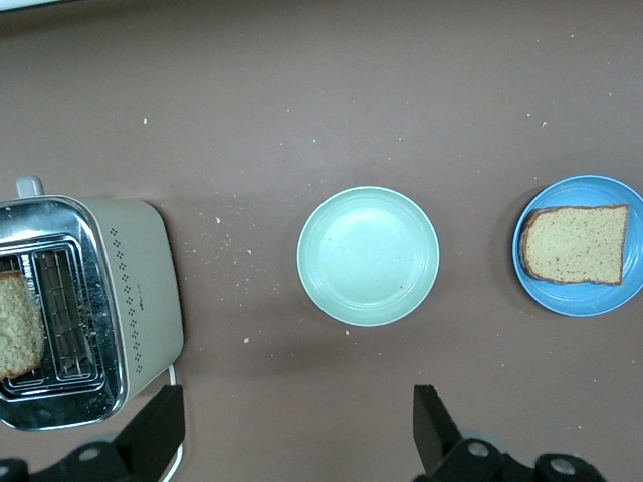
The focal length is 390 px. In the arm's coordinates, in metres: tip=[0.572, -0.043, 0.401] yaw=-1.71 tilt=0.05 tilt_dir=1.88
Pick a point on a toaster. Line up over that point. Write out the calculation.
Toaster: pixel (92, 258)
Spot straight below the gripper: (331, 256)
Offset right in the image ~ -0.240 m
Offset up in the image ~ 0.026 m
Image right, in the arm's axes = (cos(yaw), sin(yaw)) = (cos(-1.71), sin(-1.71)) = (-0.139, -0.990)
Image up, in the arm's axes = (-sin(yaw), cos(yaw)) = (0.990, -0.139)
Move = offset right * image right + offset up * image up = -0.240 * (-0.139, -0.990) + 0.026 * (0.990, -0.139) = (0.059, 0.234) m
New position = tip + move = (0.572, -0.043) + (0.059, 0.234) = (0.631, 0.191) m
Length of the move = sqrt(0.059**2 + 0.234**2) = 0.241 m
Lined up already (within 0.02 m)? 0.241 >= 0.02, so no
